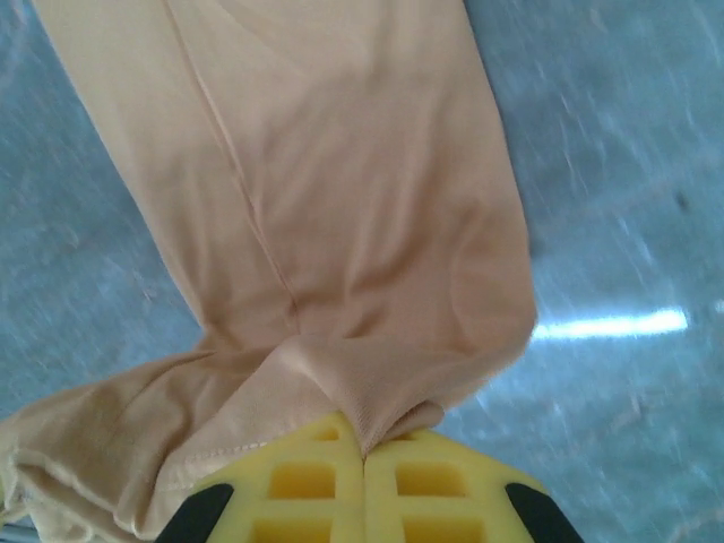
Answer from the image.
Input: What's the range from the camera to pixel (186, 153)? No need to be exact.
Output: Estimated at 24 centimeters.
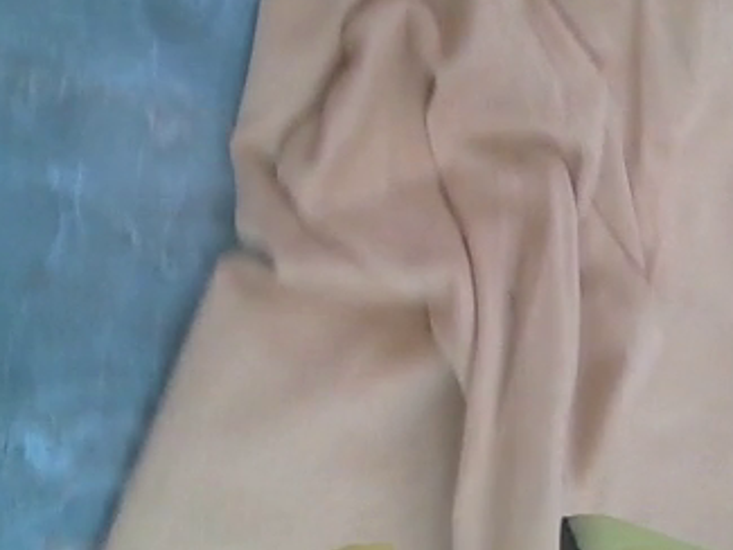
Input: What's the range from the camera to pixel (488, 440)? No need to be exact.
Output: Estimated at 22 centimeters.
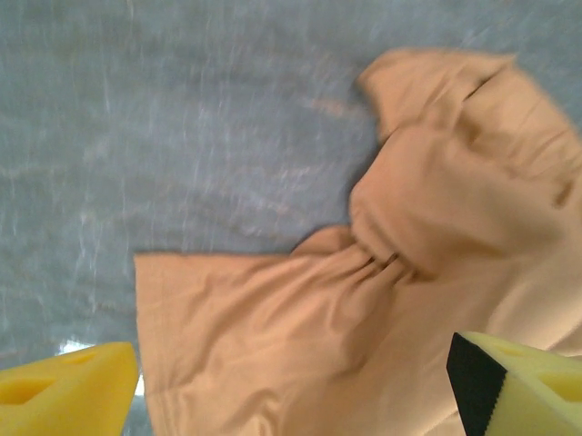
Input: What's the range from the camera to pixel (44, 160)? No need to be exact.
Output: Estimated at 23 centimeters.
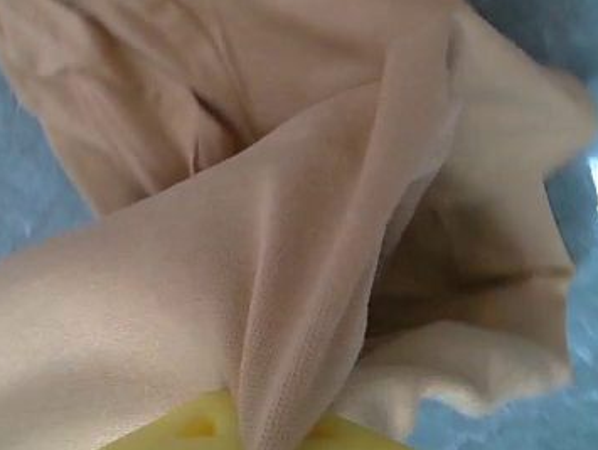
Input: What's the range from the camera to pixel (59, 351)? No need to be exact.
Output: Estimated at 13 centimeters.
